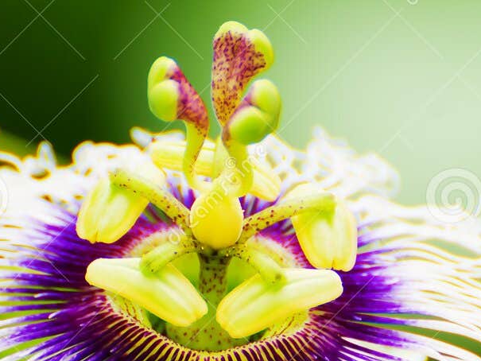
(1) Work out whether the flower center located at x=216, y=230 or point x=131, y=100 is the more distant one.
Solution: Point x=131, y=100
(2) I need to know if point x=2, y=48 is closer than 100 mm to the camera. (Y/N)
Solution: N
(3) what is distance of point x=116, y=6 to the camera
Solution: 193 mm
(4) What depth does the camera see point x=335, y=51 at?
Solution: 199 mm
